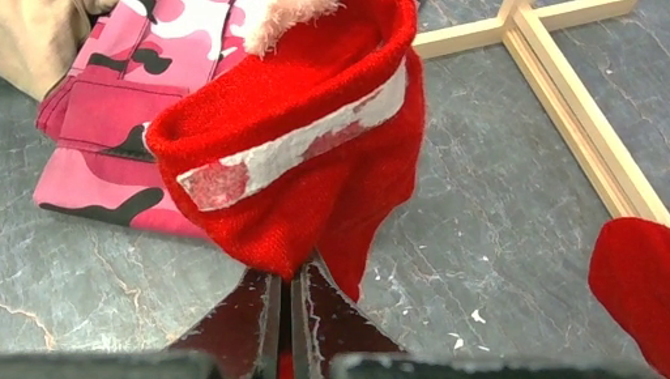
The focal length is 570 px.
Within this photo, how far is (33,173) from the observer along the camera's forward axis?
438mm

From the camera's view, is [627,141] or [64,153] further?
[627,141]

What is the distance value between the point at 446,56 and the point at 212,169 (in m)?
0.463

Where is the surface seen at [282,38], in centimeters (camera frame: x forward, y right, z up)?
(12.1, -1.1, 3.3)

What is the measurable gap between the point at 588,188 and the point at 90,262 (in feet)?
1.299

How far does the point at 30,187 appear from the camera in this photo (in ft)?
1.415

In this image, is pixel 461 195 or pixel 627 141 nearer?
pixel 461 195

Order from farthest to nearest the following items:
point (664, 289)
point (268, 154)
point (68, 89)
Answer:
point (68, 89), point (664, 289), point (268, 154)

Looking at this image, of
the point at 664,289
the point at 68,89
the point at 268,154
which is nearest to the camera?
the point at 268,154

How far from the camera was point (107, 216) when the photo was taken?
0.406 m

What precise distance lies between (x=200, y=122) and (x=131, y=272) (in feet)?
1.087

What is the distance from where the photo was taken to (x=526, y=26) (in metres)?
0.498

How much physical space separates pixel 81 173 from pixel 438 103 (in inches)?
11.84

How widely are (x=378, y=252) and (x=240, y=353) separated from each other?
0.359 m

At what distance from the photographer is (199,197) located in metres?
0.103

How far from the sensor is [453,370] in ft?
0.112

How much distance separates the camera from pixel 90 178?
0.409 m

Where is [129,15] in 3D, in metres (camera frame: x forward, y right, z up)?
(0.459, -0.171, 0.146)

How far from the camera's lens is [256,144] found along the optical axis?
0.102 m

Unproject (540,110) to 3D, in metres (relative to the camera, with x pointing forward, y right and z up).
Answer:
(0.507, 0.179, 0.069)

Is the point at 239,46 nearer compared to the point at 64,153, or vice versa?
the point at 64,153

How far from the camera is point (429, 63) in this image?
0.524m
